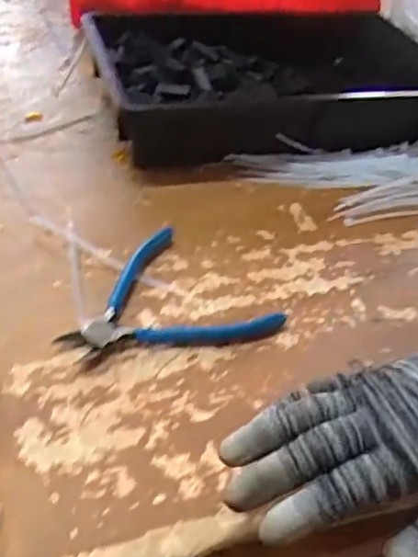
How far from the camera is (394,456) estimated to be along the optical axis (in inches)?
10.43

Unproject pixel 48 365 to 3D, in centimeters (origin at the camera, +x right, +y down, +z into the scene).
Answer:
(-10.1, 5.5, 37.3)

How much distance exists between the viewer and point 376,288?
18.22 inches

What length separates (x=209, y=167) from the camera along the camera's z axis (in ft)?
1.895

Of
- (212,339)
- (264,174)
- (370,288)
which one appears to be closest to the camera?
(212,339)

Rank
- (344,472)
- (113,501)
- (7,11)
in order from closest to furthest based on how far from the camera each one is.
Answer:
(344,472), (113,501), (7,11)

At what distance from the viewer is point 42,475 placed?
1.022ft

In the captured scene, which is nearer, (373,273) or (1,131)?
(373,273)

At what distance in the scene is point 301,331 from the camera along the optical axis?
1.373 ft

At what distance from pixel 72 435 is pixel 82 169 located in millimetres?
298

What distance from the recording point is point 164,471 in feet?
1.052

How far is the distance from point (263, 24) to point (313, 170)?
240mm

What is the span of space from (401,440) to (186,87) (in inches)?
17.22

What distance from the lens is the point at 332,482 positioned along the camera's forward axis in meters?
0.266

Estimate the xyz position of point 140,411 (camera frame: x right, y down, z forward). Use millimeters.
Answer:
(-41, 79, 351)

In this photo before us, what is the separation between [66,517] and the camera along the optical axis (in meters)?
0.292

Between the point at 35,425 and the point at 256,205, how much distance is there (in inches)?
11.39

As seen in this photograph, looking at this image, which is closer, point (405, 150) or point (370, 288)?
point (370, 288)

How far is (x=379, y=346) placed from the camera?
41.5 centimetres

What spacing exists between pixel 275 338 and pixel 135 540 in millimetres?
173

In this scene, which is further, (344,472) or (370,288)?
(370,288)

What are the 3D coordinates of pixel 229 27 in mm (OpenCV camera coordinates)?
(22, -275, 713)

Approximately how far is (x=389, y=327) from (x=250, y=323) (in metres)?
0.103
